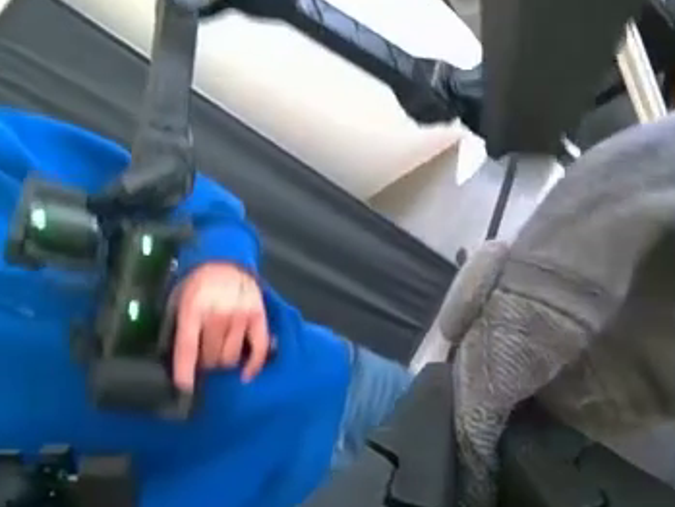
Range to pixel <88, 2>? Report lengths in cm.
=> 215.9 cm
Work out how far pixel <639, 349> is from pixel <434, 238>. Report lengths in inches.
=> 119.0 in
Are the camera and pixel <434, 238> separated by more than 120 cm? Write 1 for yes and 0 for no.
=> 1
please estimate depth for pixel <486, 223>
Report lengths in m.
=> 2.705 m
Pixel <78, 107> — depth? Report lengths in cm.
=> 203.9 cm
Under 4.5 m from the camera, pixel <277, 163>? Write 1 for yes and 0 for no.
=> 1
